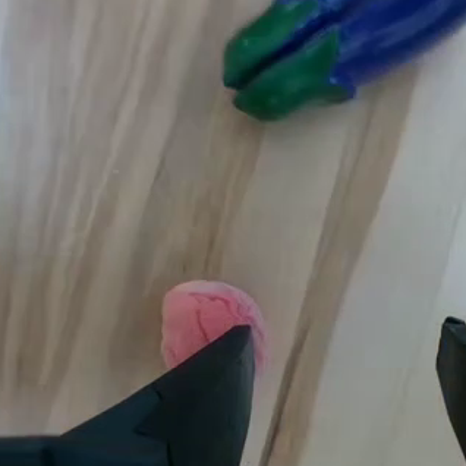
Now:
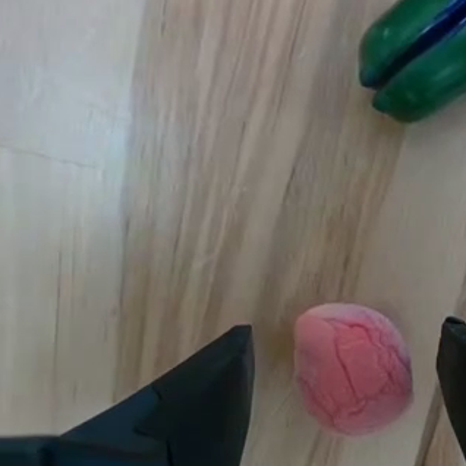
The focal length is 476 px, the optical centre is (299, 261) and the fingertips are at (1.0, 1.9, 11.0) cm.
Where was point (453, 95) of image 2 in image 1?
[302, 102]
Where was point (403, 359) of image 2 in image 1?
[259, 328]
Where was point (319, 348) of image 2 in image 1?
[184, 319]
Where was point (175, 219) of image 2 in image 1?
[43, 196]
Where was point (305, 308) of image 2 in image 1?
[173, 284]
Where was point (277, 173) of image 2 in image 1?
[148, 159]
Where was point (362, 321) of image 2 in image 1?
[225, 296]
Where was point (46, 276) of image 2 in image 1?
out of view
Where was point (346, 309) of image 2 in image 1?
[211, 286]
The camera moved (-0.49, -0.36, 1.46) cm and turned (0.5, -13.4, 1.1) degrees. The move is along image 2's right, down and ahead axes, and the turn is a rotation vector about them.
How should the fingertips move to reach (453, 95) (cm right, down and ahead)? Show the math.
Match in image 1: (302, 102)
Lens distortion: small
Corrected for the turn = (302, 102) rotated by (-0.5, 13.4, -1.1) degrees = (412, 101)
Disparity in x = 412 - 453 = -41 px
Pixels from centre = 412 - 299 = 113 px
Depth = (focal length × move right - pixels from centre × move ahead) / disparity = (476 × (-0.49) - 113 × 1.46) / (-41) = (-233.24 - 164.98) / (-41) = -398.22 / (-41) = 9.7 cm
Right of the camera = (x - centre x) × depth / focal length = (453 - 299) × 9.7 / 476 = 3.1 cm
Down from the camera = (y - centre y) × depth / focal length = (95 - 261) × 9.7 / 476 = -3.4 cm
Offset = (right, down, depth) - fingertips = (3.1, -3.4, 9.7) - (1.0, 1.9, 11.0) = (2.1, -5.3, -1.3) cm
Between the fingers? no
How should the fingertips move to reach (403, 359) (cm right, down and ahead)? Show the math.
Match in image 1: (259, 328)
Lens distortion: small
Corrected for the turn = (259, 328) rotated by (-0.5, 13.4, -1.1) degrees = (372, 333)
Disparity in x = 372 - 403 = -31 px
Pixels from centre = 372 - 299 = 73 px
Depth = (focal length × move right - pixels from centre × move ahead) / disparity = (476 × (-0.49) - 73 × 1.46) / (-31) = (-233.24 - 106.58) / (-31) = -339.82 / (-31) = 11.0 cm
Right of the camera = (x - centre x) × depth / focal length = (403 - 299) × 11.0 / 476 = 2.4 cm
Down from the camera = (y - centre y) × depth / focal length = (359 - 261) × 11.0 / 476 = 2.3 cm
Offset = (right, down, depth) - fingertips = (2.4, 2.3, 11.0) - (1.0, 1.9, 11.0) = (1.4, 0.4, 0.0) cm
Between the fingers? yes
